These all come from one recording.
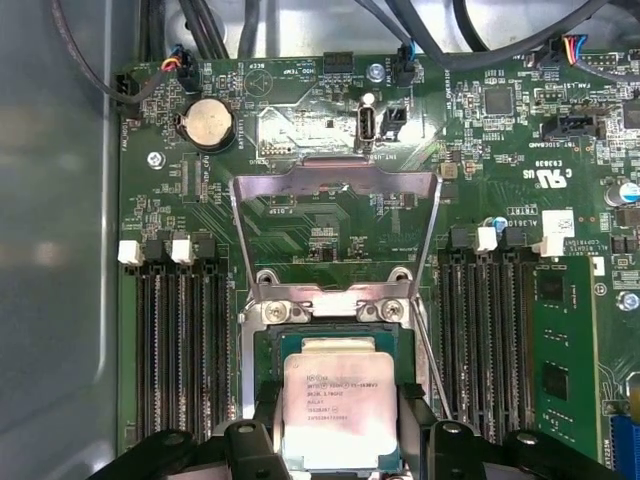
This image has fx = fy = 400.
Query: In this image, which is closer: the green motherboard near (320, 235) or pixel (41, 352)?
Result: Checking the green motherboard near (320, 235) against pixel (41, 352), the one with less depth is pixel (41, 352).
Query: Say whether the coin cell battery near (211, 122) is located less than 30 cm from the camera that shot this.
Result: Yes
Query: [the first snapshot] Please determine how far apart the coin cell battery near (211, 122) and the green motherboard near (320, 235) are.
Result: Between the coin cell battery near (211, 122) and the green motherboard near (320, 235), the distance is 6.5 cm.
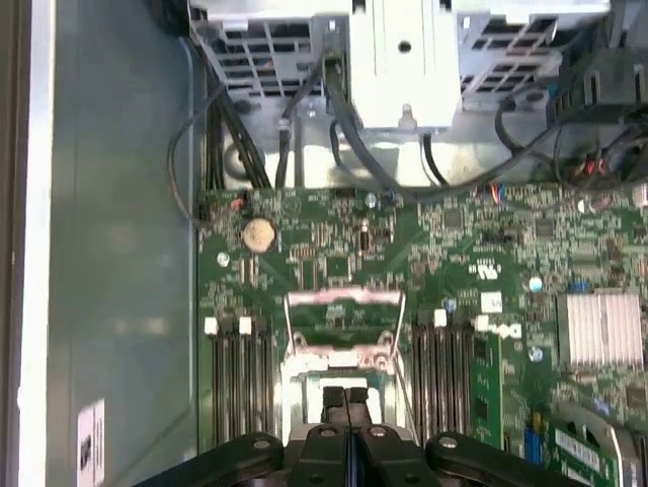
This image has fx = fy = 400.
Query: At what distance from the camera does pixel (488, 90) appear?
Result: The distance from the camera to pixel (488, 90) is 26.1 cm.
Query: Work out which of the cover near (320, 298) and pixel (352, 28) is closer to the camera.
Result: Depth-wise, of the cover near (320, 298) and pixel (352, 28), the nearer is pixel (352, 28).
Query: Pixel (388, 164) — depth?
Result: The camera depth at pixel (388, 164) is 27.1 cm.
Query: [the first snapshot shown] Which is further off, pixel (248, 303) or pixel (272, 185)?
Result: Between pixel (248, 303) and pixel (272, 185), the more distant from the lens is pixel (248, 303).
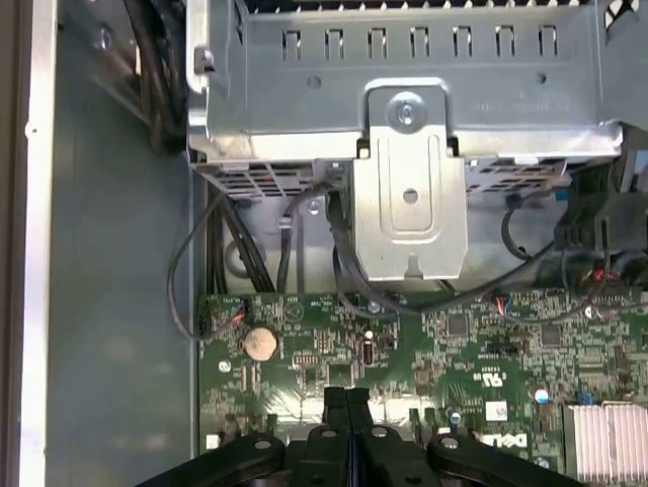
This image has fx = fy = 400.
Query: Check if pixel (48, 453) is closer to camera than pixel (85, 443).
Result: Yes
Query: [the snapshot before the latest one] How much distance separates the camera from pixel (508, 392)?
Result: Pixel (508, 392) has a depth from the camera of 24.8 cm.
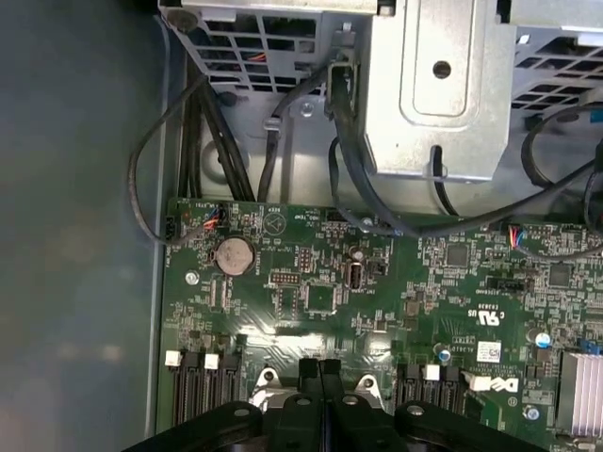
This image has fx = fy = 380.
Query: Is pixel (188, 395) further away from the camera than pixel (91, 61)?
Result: Yes
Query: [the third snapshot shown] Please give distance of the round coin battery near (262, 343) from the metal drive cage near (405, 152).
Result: The distance from the round coin battery near (262, 343) to the metal drive cage near (405, 152) is 14.2 cm.
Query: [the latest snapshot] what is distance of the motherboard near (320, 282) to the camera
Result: The motherboard near (320, 282) sits 20.8 cm from the camera.
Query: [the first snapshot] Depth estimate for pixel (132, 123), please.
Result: Relative to the camera, pixel (132, 123) sits at a depth of 17.0 cm.
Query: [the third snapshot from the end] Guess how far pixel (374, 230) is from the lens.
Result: Pixel (374, 230) appears at a camera distance of 25.5 cm.
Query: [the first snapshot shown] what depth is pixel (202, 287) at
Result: The photo places pixel (202, 287) at a depth of 16.3 cm.
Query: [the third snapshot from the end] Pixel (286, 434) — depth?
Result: Pixel (286, 434) sits 24.7 cm from the camera.
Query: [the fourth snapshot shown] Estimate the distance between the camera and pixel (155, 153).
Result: Looking through the camera, pixel (155, 153) is about 19.3 cm away.
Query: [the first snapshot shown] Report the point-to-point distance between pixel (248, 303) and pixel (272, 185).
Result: The direct distance between pixel (248, 303) and pixel (272, 185) works out to 6.4 cm.
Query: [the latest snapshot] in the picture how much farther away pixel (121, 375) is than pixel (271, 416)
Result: Compared with pixel (271, 416), pixel (121, 375) is farther from the lens by 5.8 cm.
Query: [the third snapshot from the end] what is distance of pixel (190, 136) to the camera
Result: Pixel (190, 136) appears at a camera distance of 25.1 cm.
